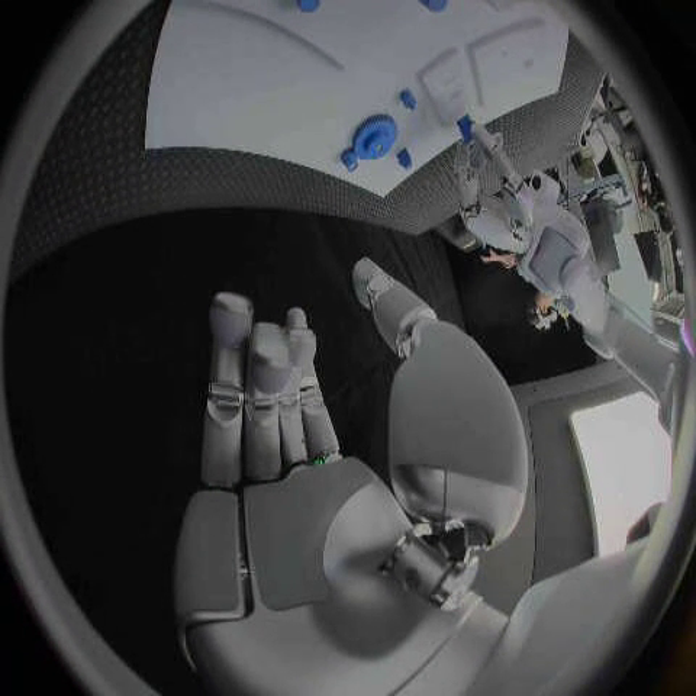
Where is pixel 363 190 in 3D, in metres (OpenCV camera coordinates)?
(0.040, -0.239, 0.327)

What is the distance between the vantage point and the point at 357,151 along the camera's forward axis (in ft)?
0.670

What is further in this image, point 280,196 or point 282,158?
point 280,196

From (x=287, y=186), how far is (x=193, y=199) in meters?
0.131

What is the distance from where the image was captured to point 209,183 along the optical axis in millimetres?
165

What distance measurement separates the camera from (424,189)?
0.386 meters

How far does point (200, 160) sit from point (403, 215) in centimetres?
51.8

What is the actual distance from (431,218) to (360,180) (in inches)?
17.32

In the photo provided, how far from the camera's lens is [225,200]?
0.204 meters

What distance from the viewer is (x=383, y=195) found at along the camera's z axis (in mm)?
365

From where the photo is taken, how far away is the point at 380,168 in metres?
0.276

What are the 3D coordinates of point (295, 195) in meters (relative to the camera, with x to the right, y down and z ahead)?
(-0.074, -0.192, 0.267)

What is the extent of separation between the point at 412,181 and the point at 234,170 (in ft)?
1.133

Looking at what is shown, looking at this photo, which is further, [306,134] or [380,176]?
[380,176]

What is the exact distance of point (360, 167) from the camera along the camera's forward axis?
0.258m

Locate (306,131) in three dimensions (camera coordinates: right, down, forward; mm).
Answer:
(-39, -192, 164)

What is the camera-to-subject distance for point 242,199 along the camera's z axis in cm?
22.0

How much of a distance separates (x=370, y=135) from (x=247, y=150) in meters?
0.145

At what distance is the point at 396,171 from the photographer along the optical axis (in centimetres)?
29.5

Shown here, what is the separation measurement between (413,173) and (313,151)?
22.6 cm
